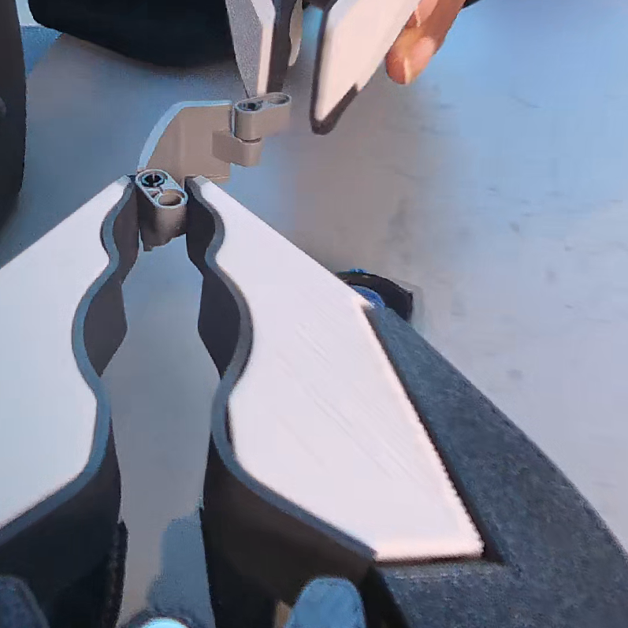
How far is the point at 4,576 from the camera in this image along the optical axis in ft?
0.19

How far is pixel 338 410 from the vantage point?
0.08 meters

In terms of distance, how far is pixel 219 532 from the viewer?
81 mm

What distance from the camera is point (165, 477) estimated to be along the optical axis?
0.19 meters

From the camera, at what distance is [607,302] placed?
0.22 meters

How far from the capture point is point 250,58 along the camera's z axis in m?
0.17
